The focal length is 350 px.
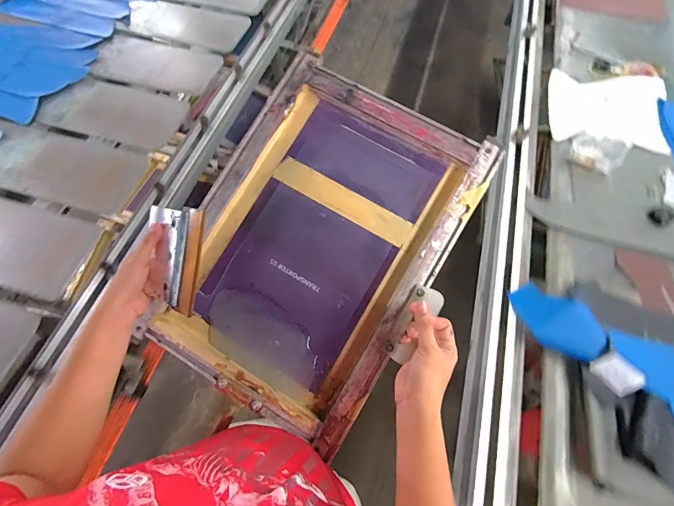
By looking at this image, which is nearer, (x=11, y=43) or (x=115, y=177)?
(x=115, y=177)

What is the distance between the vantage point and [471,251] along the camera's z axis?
1.097 m

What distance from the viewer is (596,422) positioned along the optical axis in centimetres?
65.3

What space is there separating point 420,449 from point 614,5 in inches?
63.05

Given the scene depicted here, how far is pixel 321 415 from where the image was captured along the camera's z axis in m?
0.547

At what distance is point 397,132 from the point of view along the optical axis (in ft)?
1.937

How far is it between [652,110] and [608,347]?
76.6 centimetres

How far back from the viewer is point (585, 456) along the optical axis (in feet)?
2.053

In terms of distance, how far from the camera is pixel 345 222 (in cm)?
59.4

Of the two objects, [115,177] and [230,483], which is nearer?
[230,483]

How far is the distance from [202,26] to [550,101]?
1.175 metres

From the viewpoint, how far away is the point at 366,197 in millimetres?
605

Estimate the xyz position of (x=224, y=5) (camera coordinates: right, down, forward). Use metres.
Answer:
(-0.407, -0.897, 1.262)

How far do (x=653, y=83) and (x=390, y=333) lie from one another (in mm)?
1123

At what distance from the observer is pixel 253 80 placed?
1.082 meters

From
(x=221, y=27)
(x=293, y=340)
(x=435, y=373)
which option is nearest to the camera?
(x=435, y=373)

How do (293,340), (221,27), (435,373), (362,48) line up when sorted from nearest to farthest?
(435,373) → (293,340) → (221,27) → (362,48)

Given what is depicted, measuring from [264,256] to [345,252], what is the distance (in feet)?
0.462

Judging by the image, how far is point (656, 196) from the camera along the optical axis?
2.858ft

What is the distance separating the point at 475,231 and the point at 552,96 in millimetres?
447

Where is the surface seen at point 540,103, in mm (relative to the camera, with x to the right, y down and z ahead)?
(590, -435, 1009)

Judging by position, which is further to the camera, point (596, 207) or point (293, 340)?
point (596, 207)

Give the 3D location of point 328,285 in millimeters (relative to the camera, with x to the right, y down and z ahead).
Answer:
(-15, 54, 581)
